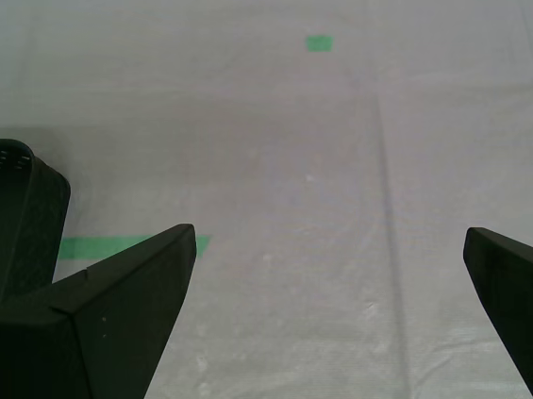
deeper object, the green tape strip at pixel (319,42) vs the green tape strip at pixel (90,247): The green tape strip at pixel (319,42).
